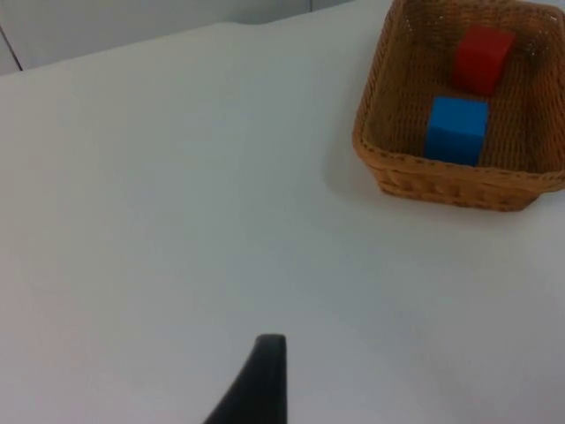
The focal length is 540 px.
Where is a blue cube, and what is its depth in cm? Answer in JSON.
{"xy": [457, 119], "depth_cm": 49.2}
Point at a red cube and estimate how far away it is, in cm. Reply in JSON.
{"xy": [483, 49], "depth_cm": 56.1}
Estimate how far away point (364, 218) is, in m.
0.51
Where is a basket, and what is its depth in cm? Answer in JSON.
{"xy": [412, 53], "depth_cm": 64.3}
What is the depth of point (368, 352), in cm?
42.1
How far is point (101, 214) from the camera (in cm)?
52.3
